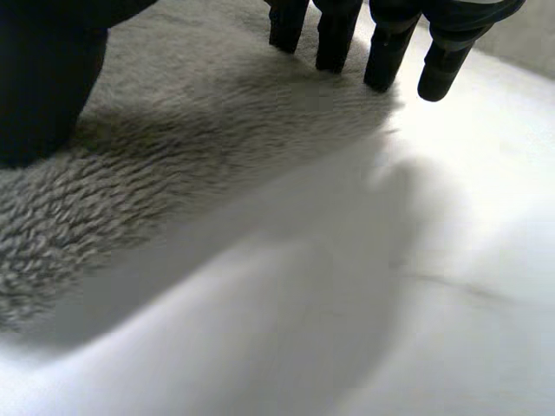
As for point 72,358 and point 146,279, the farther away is point 146,279.
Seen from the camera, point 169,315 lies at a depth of one hundred one millimetres.
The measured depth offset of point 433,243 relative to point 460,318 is twenty-eight millimetres.
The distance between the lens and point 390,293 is one hundred twenty-four millimetres.
